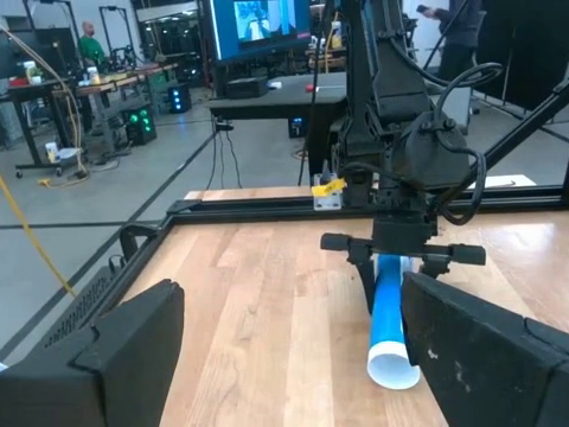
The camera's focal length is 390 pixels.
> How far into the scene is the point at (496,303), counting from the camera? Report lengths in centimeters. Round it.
50
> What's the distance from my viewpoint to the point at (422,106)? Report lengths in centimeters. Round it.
47
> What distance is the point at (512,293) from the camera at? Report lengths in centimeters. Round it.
51
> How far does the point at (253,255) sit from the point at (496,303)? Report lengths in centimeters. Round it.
35
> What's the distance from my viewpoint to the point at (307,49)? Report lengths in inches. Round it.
67
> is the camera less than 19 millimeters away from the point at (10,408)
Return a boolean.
False
